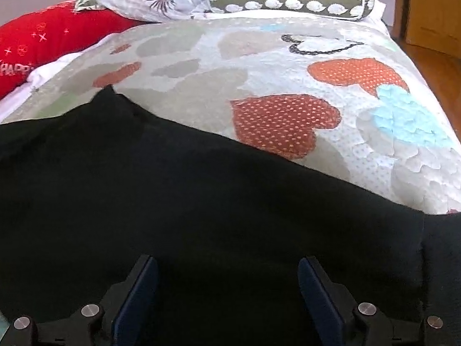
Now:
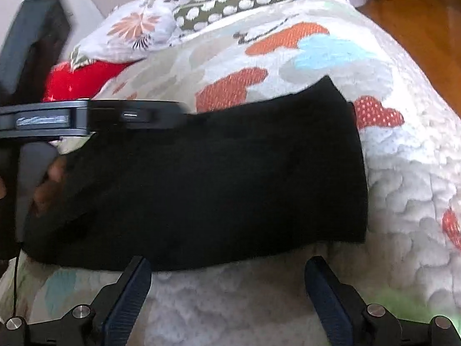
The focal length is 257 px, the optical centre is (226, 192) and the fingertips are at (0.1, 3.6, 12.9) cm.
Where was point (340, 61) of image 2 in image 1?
[425, 141]
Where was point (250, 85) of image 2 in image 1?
[318, 128]
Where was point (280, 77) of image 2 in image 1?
[358, 132]
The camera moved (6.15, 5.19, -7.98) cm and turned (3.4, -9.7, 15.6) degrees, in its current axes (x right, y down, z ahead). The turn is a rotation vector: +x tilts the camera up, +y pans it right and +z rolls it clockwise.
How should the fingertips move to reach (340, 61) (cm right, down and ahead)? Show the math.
Match in image 1: (425, 141)
Lens distortion: too large to triangulate
Depth ≈ 22.1 cm
Right of the camera ≈ 11.8 cm
Down from the camera ≈ -13.5 cm
Offset = (right, down, depth) − fingertips = (11.8, -13.5, 22.1) − (0.1, 3.6, 12.9) = (11.7, -17.1, 9.2) cm
Is that point where the fingertips would close? no
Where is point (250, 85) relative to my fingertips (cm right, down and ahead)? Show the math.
Match in image 1: (318, 128)
Lens distortion: small
Corrected for the turn = (318, 128) rotated by (-3.4, 9.7, -15.6) degrees = (348, 110)
Parallax in x = 348 − 250 = 98 px
Pixels from centre = 348 − 226 = 122 px
Depth = (focal length × move right − pixels from centre × move ahead) ÷ parallax = (257 × 6.15 − 122 × (-7.98)) ÷ 98 = (1580.55 − (-973.56)) ÷ 98 = 2554.11 ÷ 98 = 26.1 cm
Right of the camera ≈ 2.6 cm
Down from the camera ≈ -11.5 cm
Offset = (right, down, depth) − fingertips = (2.6, -11.5, 26.1) − (0.1, 3.6, 12.9) = (2.5, -15.1, 13.2) cm
Is that point where the fingertips would close? no
